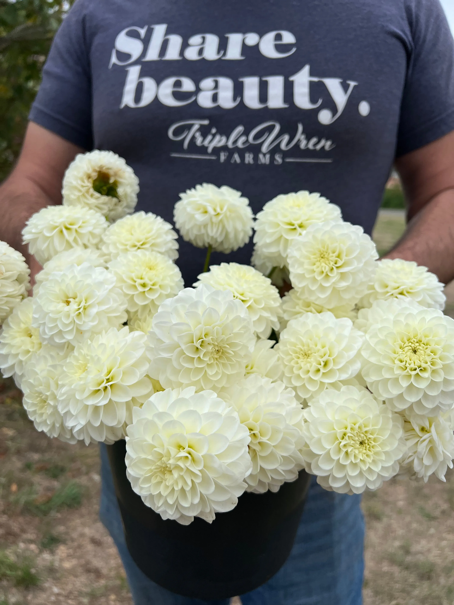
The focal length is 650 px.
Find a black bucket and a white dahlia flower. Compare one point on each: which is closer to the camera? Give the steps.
Black bucket: at (212, 543), depth ≈ 88.5 cm
White dahlia flower: at (187, 454), depth ≈ 69.2 cm
Depths: 69.2 < 88.5
Closer: white dahlia flower
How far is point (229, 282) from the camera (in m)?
0.839
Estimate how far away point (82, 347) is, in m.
0.792
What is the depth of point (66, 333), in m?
0.798
